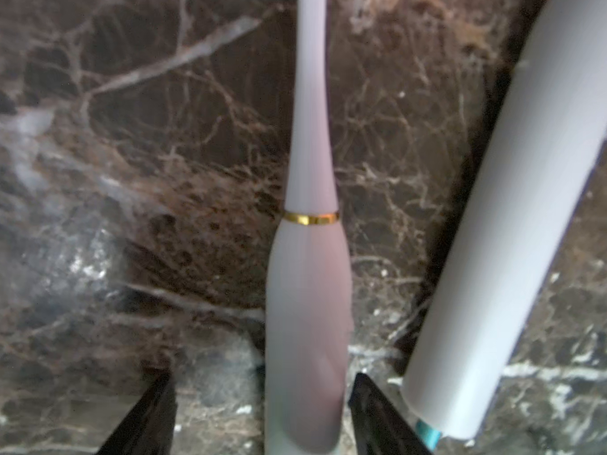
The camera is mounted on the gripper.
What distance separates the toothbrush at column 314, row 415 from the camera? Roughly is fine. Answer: 82 millimeters
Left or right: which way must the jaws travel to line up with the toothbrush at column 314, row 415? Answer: Right
